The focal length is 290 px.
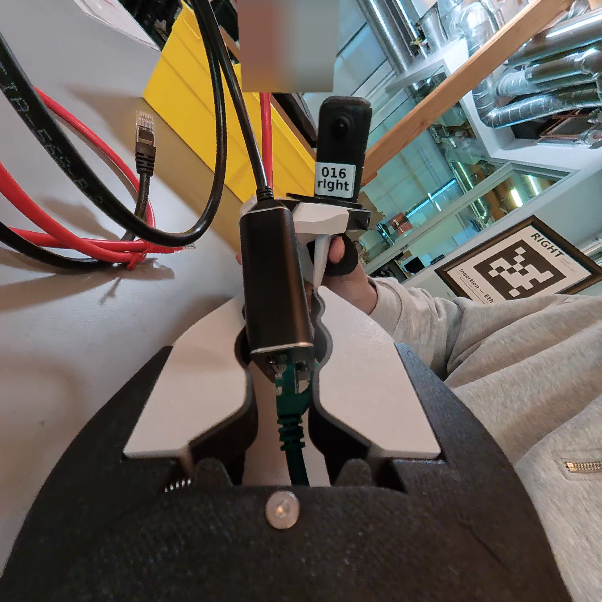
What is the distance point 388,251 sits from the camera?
4151 millimetres

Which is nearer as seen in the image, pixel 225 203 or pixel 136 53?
pixel 225 203

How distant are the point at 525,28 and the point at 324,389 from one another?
3375 millimetres

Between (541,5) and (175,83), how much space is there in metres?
3.188

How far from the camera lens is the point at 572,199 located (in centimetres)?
266.3

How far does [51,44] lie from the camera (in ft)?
0.828

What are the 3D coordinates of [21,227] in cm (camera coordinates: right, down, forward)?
(-13.4, -3.5, 13.2)

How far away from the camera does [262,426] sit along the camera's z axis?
182 millimetres

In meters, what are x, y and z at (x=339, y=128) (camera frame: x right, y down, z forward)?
(0.032, -0.149, 0.258)

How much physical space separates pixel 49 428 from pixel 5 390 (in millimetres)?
20

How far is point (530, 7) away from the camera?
2237 millimetres

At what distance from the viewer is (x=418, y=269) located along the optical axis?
15.096ft

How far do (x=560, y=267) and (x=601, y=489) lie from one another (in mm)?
761

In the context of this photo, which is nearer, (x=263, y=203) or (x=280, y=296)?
(x=280, y=296)

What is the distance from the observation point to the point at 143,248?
0.167 m

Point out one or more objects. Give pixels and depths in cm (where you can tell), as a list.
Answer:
- grey counter (57,324): 11.9 cm
- green ethernet cord (291,416)
- loose black plug (145,141): 17.6 cm
- black switch (274,280): 9.8 cm

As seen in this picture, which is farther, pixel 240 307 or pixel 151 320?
pixel 151 320

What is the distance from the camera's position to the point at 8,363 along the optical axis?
0.098 m
